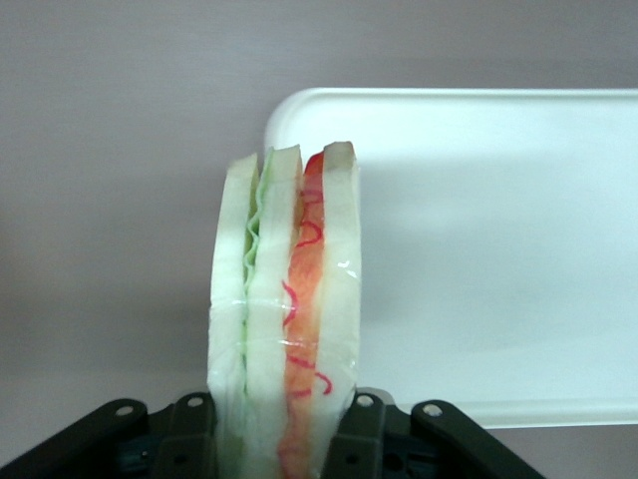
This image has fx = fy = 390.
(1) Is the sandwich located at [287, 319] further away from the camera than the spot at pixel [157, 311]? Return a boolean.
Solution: False
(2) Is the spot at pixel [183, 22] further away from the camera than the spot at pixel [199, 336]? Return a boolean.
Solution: False
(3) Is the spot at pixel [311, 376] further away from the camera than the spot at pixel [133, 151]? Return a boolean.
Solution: False
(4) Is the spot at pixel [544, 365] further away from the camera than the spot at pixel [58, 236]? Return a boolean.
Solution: True
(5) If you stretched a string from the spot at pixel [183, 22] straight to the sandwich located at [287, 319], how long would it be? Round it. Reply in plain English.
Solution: Looks like 9 inches.
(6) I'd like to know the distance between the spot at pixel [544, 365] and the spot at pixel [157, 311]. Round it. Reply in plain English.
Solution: It's about 12 inches.
